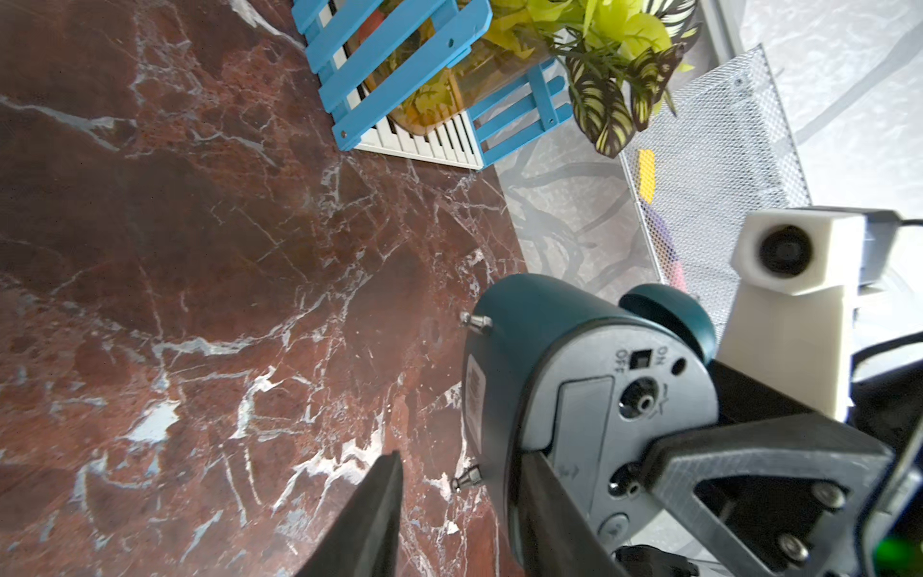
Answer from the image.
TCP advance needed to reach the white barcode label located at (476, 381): 2.8 cm
